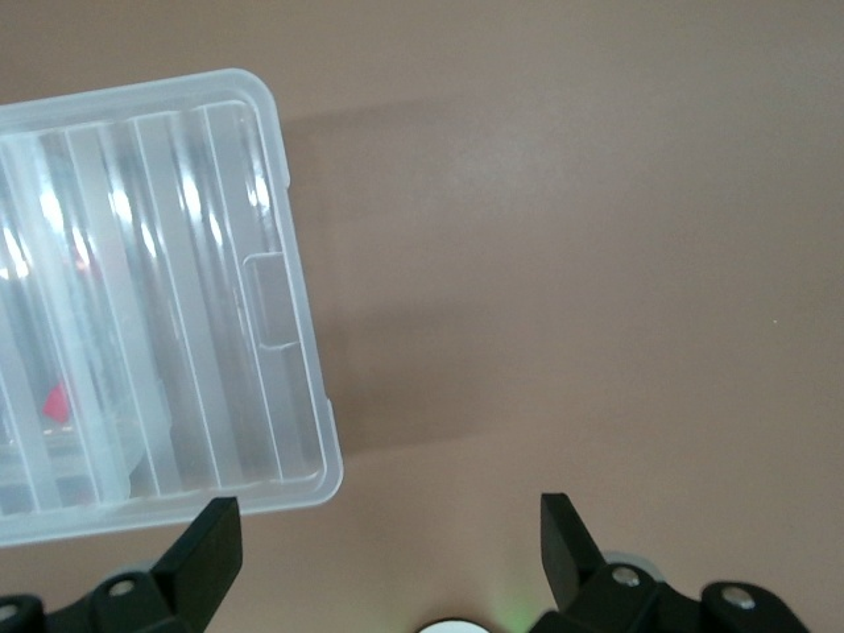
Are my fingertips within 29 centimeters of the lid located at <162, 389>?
no

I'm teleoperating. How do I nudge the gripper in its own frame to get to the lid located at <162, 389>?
left: 25.3 centimeters / down: 5.4 centimeters / forward: 35.2 centimeters

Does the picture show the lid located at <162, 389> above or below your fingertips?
above

